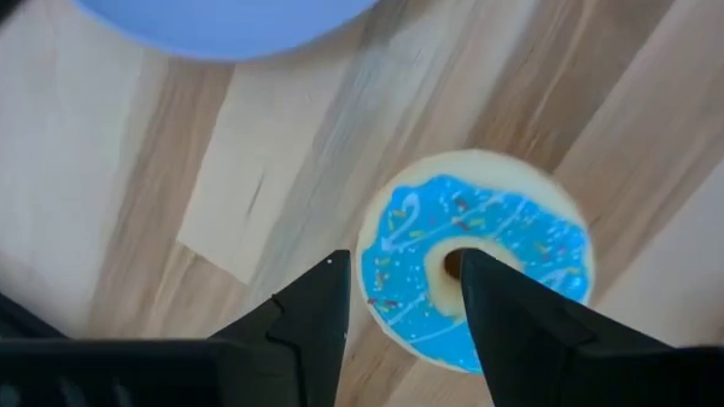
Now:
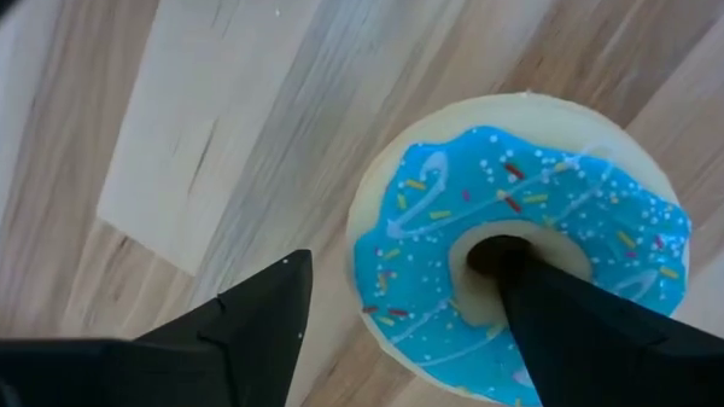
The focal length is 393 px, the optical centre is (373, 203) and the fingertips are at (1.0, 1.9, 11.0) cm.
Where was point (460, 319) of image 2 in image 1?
[434, 308]
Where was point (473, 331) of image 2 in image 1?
[447, 318]
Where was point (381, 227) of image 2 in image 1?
[378, 243]
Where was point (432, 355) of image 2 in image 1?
[416, 334]
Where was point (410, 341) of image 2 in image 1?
[401, 324]
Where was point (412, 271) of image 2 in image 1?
[399, 273]
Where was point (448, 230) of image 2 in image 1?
[422, 244]
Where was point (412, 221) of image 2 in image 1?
[398, 238]
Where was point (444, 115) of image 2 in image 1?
[419, 166]
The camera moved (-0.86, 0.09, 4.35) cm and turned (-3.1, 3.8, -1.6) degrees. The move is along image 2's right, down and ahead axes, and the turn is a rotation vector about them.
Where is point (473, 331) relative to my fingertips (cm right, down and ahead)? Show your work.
In image 1: (447, 318)
Lens distortion: small
Without the rotation = (447, 318) rotated by (3.1, -3.8, 1.6) degrees = (417, 296)
Disparity in x = 417 - 473 = -56 px
Pixels from centre = 417 - 373 = 44 px
Depth = (focal length × move right - pixels from centre × move ahead) / disparity = (393 × (-0.86) - 44 × 4.35) / (-56) = (-337.98 - 191.4) / (-56) = -529.38 / (-56) = 9.5 cm
Right of the camera = (x - centre x) × depth / focal length = (473 - 373) × 9.5 / 393 = 2.4 cm
Down from the camera = (y - centre y) × depth / focal length = (331 - 203) × 9.5 / 393 = 3.1 cm
From the fingertips = (right, down, depth) - fingertips = (2.4, 3.1, 9.5) - (1.0, 1.9, 11.0) = (1.4, 1.2, -1.5) cm
Between the fingers? yes
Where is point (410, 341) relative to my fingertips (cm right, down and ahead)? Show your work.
In image 1: (401, 324)
Lens distortion: small
Without the rotation = (401, 324) rotated by (3.1, -3.8, 1.6) degrees = (372, 301)
Disparity in y = 301 - 341 = -40 px
Pixels from centre = 301 - 203 = 98 px
Depth = (focal length × move down - pixels from centre × move ahead) / disparity = (393 × 0.09 - 98 × 4.35) / (-40) = (35.37 - 426.3) / (-40) = -390.93 / (-40) = 9.8 cm
Right of the camera = (x - centre x) × depth / focal length = (410 - 373) × 9.8 / 393 = 0.9 cm
Down from the camera = (y - centre y) × depth / focal length = (341 - 203) × 9.8 / 393 = 3.4 cm
From the fingertips = (right, down, depth) - fingertips = (0.9, 3.4, 9.8) - (1.0, 1.9, 11.0) = (-0.1, 1.5, -1.2) cm
Between the fingers? maybe
